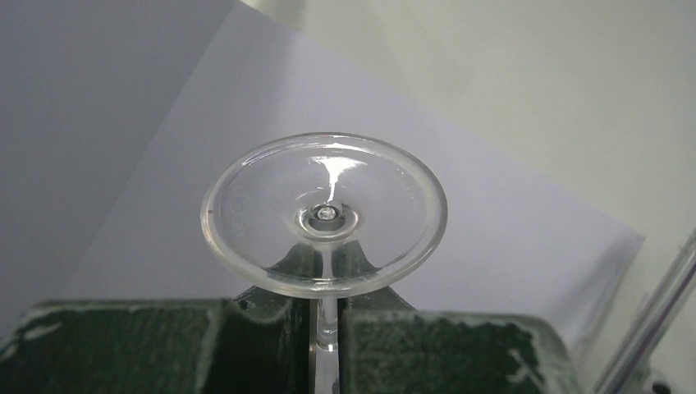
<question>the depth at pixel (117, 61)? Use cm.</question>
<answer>63.1</answer>
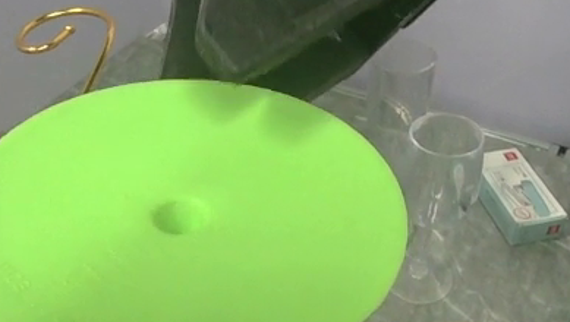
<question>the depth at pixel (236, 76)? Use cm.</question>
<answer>11.3</answer>
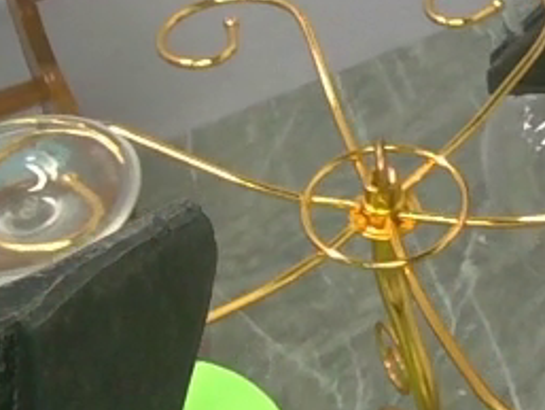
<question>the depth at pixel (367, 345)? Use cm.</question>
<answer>66.4</answer>
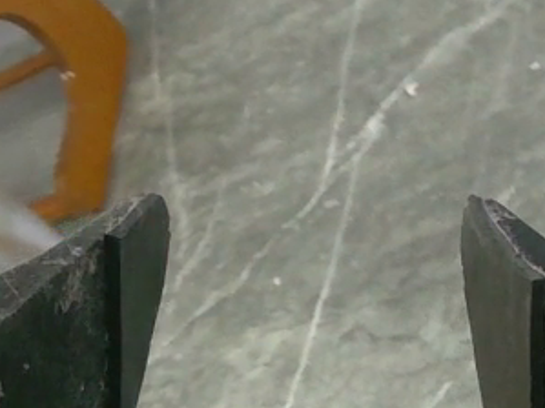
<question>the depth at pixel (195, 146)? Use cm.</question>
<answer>55.8</answer>
